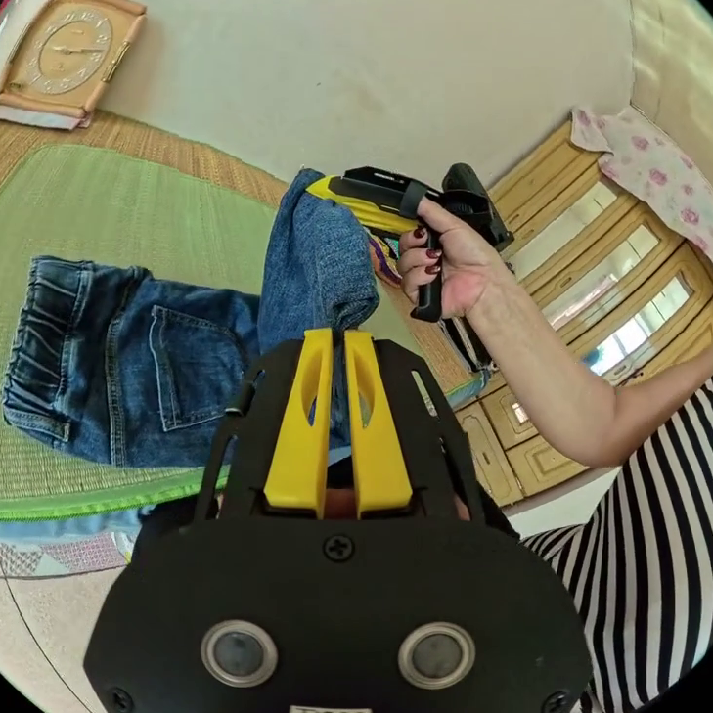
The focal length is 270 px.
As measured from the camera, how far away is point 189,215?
620 mm

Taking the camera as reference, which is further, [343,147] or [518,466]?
[518,466]

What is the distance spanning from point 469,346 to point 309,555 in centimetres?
176.4

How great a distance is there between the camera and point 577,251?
5.590 feet

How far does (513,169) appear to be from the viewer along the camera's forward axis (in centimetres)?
186.2

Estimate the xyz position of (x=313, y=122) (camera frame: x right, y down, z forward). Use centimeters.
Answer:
(-18.8, -110.7, 100.6)

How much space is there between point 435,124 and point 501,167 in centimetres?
97.7

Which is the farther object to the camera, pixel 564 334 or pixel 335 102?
pixel 564 334

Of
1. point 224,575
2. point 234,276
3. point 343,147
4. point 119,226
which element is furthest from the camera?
point 343,147

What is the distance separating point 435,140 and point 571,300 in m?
1.568

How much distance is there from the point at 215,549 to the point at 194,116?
4.496 feet

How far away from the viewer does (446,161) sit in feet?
5.134

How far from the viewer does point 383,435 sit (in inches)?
3.11

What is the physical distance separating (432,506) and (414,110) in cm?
174.9

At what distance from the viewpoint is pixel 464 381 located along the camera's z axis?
1.453 m

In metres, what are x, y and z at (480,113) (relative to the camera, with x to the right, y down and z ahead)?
(0.836, -1.530, 1.237)

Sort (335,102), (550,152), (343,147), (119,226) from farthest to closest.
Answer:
(550,152) > (343,147) > (335,102) > (119,226)

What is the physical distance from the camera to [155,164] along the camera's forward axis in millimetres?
596

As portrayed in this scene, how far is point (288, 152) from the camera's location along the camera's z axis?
110.0 cm

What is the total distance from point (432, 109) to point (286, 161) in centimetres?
89.8

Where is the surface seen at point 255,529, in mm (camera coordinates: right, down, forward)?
(-21, 38, 51)

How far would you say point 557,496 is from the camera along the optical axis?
1.761 m

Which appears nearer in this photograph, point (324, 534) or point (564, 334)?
point (324, 534)
